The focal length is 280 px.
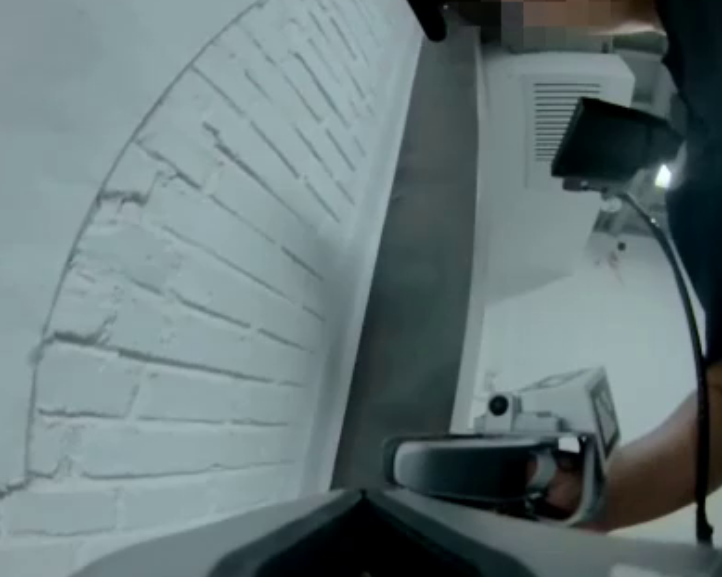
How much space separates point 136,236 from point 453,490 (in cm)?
32.4

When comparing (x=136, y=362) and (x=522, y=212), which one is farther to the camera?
(x=522, y=212)

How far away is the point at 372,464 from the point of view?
1.382ft

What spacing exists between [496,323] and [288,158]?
2.952 meters

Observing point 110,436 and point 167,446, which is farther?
point 167,446

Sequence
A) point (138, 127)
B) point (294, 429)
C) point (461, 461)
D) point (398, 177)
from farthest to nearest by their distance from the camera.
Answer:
point (398, 177) > point (294, 429) > point (138, 127) > point (461, 461)

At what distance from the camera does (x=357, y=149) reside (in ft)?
1.933

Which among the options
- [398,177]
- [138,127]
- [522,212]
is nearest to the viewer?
[138,127]

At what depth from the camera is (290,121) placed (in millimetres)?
418

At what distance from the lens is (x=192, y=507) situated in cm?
23.8

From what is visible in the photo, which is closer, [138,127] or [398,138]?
[138,127]

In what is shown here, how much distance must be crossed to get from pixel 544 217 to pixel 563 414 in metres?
2.464

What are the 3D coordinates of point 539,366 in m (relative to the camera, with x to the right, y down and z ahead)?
(1.800, 0.705, 2.486)

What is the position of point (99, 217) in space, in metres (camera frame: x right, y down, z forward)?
(-0.225, -0.075, 0.194)

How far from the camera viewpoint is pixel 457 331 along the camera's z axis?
18.42 inches

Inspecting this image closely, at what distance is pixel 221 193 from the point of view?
31.5 cm

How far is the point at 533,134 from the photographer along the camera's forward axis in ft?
5.011

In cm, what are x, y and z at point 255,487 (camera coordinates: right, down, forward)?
(-15.9, 29.0, 32.9)

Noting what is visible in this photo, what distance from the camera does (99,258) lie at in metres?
0.194

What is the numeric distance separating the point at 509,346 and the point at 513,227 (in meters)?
1.200

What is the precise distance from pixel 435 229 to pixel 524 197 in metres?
1.887

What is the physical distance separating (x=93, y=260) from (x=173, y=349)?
0.118 meters

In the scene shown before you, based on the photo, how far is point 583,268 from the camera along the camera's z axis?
2.704m
